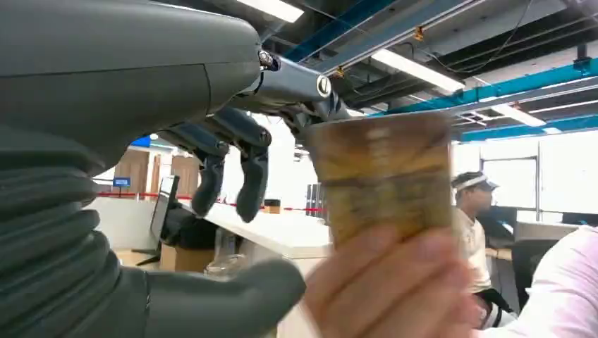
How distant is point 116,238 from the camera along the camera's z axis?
144.0 centimetres

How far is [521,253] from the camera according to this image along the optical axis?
702mm
